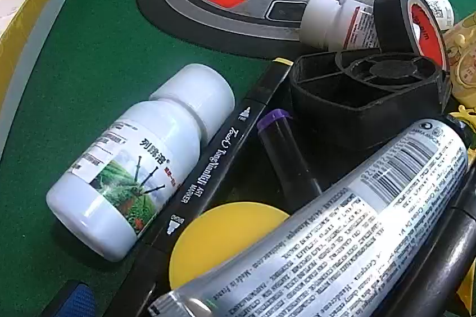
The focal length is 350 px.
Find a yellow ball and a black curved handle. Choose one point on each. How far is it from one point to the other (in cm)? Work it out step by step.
Yellow ball: at (218, 241), depth ≈ 8.6 cm
Black curved handle: at (448, 263), depth ≈ 6.9 cm
Gap across the image ≈ 5.4 cm
Depth gap = 8.6 - 6.9 = 1.7 cm
Straight-line distance = √(gap across the image² + depth gap²) = √(5.4² + 1.7²) = 5.7 cm
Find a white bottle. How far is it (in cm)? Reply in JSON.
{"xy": [139, 162], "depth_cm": 10.4}
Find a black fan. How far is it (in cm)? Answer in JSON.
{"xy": [370, 89], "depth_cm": 10.8}
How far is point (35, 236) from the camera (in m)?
0.133
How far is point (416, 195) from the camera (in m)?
0.079
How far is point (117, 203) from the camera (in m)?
0.097
